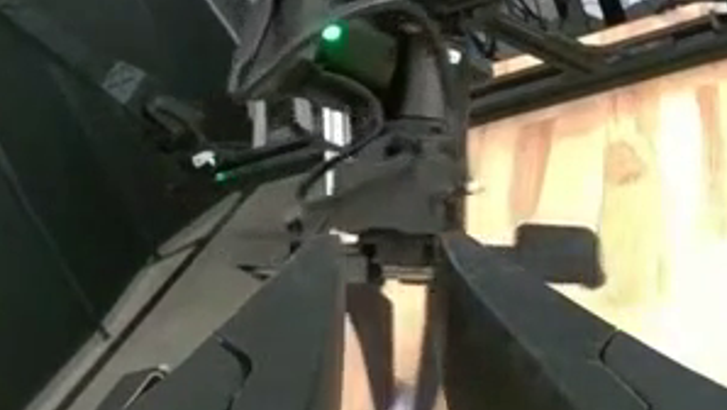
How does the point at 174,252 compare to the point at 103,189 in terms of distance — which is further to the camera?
the point at 174,252

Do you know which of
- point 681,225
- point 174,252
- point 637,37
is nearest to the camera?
point 681,225

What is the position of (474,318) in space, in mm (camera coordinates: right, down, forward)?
(12, 12, 88)

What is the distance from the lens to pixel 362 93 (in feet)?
1.285

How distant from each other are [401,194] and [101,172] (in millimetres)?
2921

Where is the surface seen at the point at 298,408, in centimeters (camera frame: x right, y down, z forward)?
(-0.5, 1.6, 6.4)

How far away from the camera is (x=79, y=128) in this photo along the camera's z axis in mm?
3000

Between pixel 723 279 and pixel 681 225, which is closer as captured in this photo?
pixel 723 279

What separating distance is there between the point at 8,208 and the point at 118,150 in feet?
2.022

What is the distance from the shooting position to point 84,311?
9.473 ft

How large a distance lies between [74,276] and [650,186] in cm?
266.2

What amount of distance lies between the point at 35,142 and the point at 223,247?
911 mm

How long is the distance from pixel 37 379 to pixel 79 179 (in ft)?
2.454

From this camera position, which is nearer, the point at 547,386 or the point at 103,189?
the point at 547,386

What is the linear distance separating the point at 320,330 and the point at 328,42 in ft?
1.012

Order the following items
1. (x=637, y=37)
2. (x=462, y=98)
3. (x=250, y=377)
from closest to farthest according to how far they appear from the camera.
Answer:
(x=250, y=377) → (x=462, y=98) → (x=637, y=37)

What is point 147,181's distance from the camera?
332.2 centimetres

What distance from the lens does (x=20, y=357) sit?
260.7 centimetres

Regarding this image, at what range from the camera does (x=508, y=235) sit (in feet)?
1.839

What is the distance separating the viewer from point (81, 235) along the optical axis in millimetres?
2936

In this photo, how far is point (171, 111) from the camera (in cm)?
88.0

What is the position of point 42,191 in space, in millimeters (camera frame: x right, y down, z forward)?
(-1150, -49, 2793)

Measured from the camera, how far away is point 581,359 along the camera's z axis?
72mm
